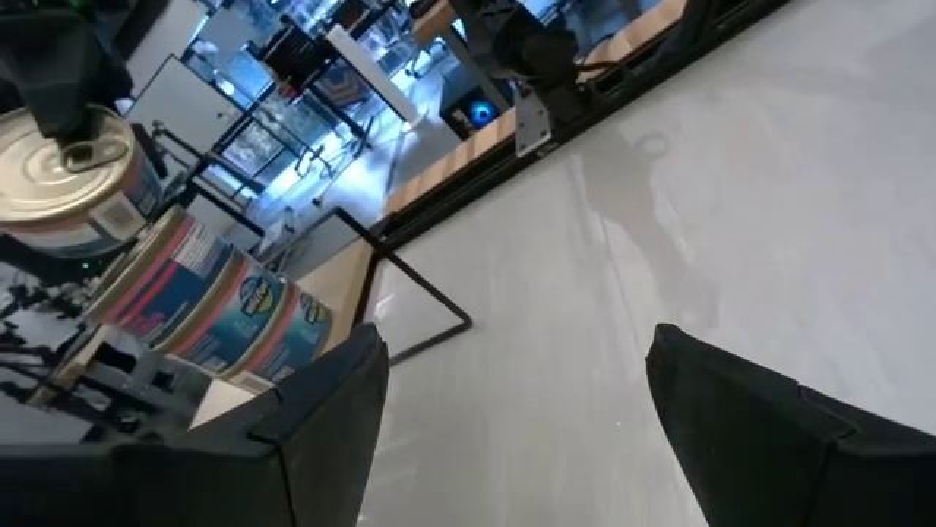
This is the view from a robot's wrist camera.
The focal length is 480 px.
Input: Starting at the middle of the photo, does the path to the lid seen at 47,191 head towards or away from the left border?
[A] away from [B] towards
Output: [B]
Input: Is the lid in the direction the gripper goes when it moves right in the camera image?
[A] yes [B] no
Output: [B]
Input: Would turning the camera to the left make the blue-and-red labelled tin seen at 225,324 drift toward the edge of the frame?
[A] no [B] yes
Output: [A]
